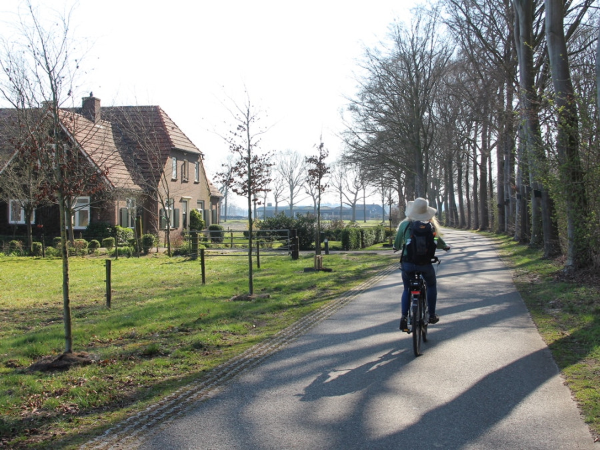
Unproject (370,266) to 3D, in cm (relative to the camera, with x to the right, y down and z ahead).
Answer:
(260, 153, 1994)

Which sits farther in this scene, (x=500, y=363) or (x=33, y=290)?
(x=33, y=290)

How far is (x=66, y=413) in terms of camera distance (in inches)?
193

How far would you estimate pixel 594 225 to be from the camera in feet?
38.4

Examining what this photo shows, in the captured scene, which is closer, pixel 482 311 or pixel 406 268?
pixel 406 268

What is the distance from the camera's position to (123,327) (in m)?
8.95

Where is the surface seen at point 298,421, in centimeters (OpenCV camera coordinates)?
(-1, 166, 456)

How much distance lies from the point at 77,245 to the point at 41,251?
6.19 ft

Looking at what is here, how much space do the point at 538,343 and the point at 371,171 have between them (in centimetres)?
2953

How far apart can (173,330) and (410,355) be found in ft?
13.2

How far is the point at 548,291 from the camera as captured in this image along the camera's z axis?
39.7 ft

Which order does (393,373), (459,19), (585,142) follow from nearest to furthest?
1. (393,373)
2. (585,142)
3. (459,19)

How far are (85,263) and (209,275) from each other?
6.76 meters

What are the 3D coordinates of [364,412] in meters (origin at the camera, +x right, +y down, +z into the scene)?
(0.56, 1.64, 4.71)

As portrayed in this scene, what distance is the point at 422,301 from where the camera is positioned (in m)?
7.05

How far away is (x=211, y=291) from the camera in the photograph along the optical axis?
1294cm

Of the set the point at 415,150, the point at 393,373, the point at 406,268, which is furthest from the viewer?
the point at 415,150

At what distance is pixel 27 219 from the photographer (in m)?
25.2

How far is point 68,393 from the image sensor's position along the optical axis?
17.9ft

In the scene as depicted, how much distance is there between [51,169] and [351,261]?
1648 centimetres

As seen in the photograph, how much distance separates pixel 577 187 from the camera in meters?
12.4

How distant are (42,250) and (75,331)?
17487 mm

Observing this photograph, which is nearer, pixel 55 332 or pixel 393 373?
pixel 393 373
